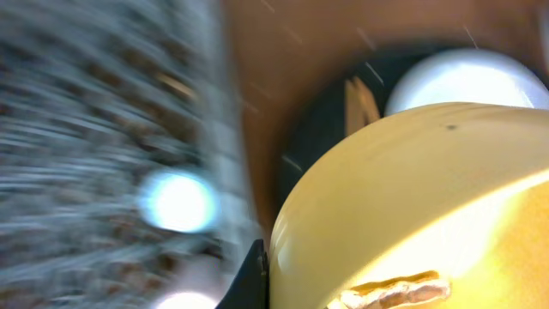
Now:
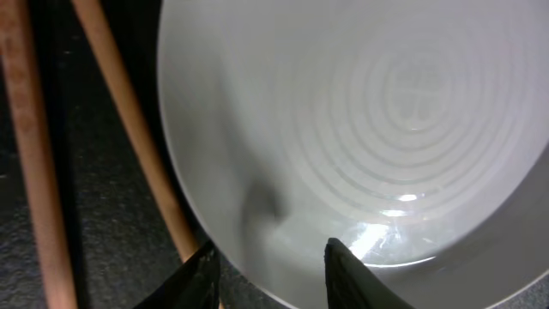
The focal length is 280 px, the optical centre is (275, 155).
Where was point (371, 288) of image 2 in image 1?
on the gripper
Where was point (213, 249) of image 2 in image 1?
on the gripper
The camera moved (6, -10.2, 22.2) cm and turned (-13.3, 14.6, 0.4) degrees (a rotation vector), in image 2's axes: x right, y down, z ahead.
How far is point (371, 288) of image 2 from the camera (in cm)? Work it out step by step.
Same point in image 1: it moves with the camera, so can't triangulate
Depth ≈ 6.2 cm
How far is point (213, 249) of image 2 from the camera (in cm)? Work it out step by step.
Same point in image 1: it moves with the camera, so can't triangulate
Depth ≈ 8.7 cm
